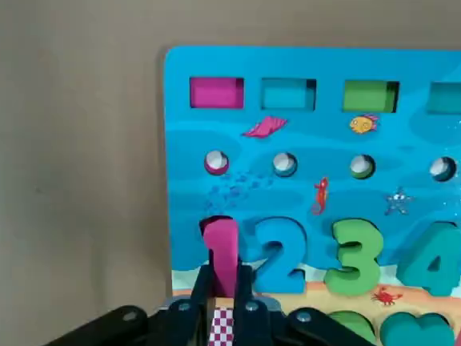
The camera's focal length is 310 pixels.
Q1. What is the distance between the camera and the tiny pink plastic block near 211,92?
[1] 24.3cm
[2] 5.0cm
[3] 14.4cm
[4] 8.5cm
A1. [3]

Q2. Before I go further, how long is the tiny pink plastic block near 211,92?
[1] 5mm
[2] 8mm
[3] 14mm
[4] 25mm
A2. [4]

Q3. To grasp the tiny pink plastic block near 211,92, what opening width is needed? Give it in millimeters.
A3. 13mm

